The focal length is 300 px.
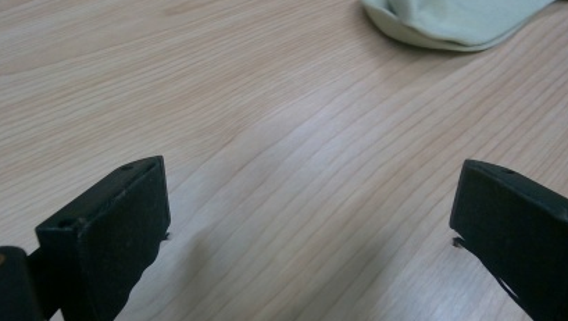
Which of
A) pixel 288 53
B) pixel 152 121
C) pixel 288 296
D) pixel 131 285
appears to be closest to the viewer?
pixel 131 285

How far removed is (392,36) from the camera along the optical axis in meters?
0.17

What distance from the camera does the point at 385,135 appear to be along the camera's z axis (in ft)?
0.47

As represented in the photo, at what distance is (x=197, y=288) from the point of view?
0.11 m

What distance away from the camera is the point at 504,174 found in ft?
0.25

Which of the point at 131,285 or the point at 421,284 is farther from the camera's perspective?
the point at 421,284

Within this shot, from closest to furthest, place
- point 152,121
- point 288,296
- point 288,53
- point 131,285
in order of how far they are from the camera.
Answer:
point 131,285 → point 288,296 → point 152,121 → point 288,53

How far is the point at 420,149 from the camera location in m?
0.14

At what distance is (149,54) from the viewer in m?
0.16

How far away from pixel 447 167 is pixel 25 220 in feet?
0.57

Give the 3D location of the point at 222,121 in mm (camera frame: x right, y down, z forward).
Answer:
(-28, -18, 140)

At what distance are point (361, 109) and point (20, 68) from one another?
0.17 metres

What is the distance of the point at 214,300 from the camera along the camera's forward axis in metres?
0.10

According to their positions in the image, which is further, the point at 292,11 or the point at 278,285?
the point at 292,11

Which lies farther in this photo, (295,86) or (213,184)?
(295,86)

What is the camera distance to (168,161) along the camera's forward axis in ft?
0.42

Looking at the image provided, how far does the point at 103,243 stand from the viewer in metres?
0.06

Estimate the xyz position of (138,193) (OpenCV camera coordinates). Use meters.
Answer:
(-0.036, 0.008, 0.074)

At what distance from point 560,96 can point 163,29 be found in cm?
22.1

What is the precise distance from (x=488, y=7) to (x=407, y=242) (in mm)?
174

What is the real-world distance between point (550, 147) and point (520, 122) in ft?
0.06

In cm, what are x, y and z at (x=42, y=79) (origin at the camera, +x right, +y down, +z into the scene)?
(-11.8, -3.9, 14.5)

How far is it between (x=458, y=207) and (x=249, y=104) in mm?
98
